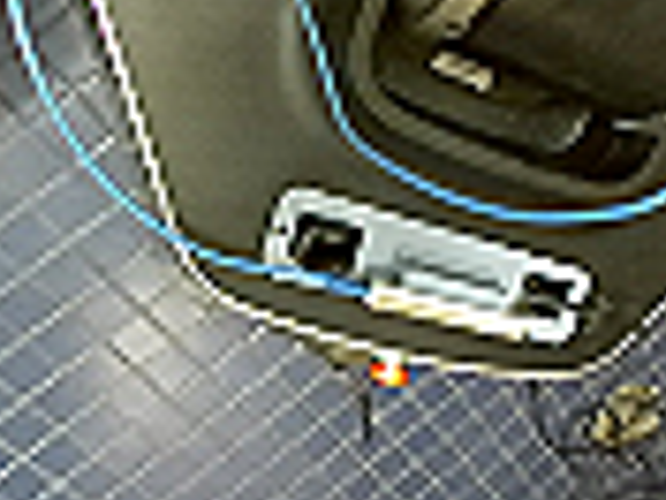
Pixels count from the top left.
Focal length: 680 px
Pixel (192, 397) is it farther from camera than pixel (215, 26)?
yes
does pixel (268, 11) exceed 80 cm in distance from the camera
no
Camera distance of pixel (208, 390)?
80.3 cm
